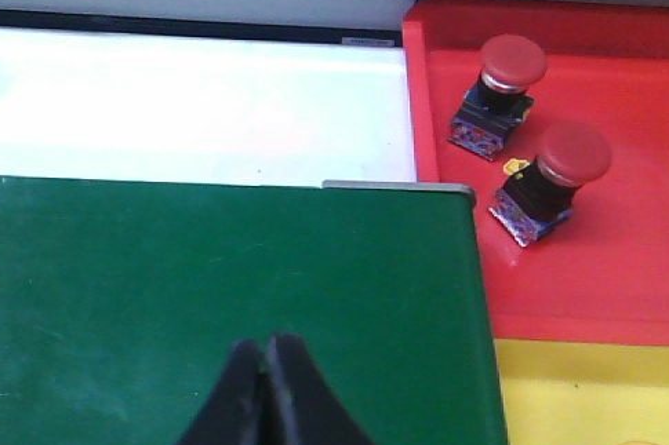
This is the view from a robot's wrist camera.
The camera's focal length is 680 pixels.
Q: If the end effector wanted to touch the red button near (515, 62), how should it shift along each of its own axes?
[A] right by 13.8 centimetres; up by 1.2 centimetres; forward by 29.1 centimetres
[B] left by 13.8 centimetres; up by 1.2 centimetres; forward by 29.1 centimetres
A: [A] right by 13.8 centimetres; up by 1.2 centimetres; forward by 29.1 centimetres
Q: How close are the fingertips to the red tray near (618, 276), distance-wise?
[A] 20.5 centimetres
[B] 34.7 centimetres
A: [B] 34.7 centimetres
Q: Is the gripper to the left of the yellow tray near (575, 397) in the image?
[A] Yes
[B] No
A: [A] Yes
Q: Forward gap along the approach axis between gripper tips and the yellow tray near (575, 397)?
[A] 20.6 centimetres
[B] 10.6 centimetres
A: [A] 20.6 centimetres
